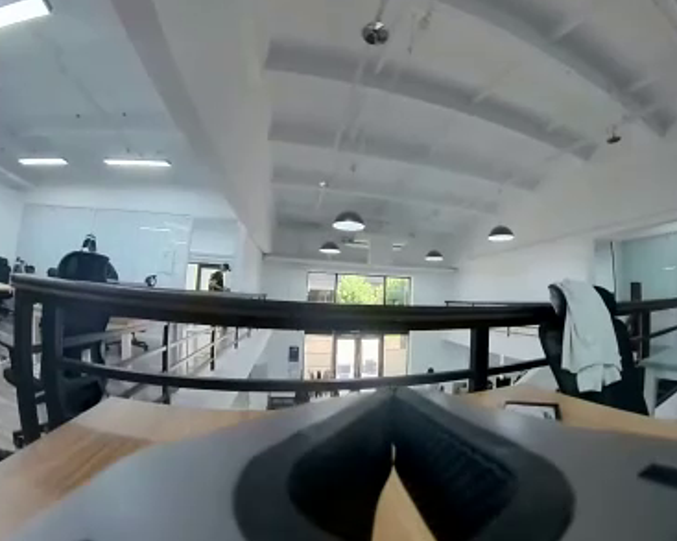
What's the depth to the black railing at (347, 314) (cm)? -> 80.1 cm
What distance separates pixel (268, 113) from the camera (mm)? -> 3928 mm
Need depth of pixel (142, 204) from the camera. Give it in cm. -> 490.6 cm
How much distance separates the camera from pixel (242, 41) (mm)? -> 2053 mm
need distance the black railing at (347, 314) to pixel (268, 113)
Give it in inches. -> 164.7 in
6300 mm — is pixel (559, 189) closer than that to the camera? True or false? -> True
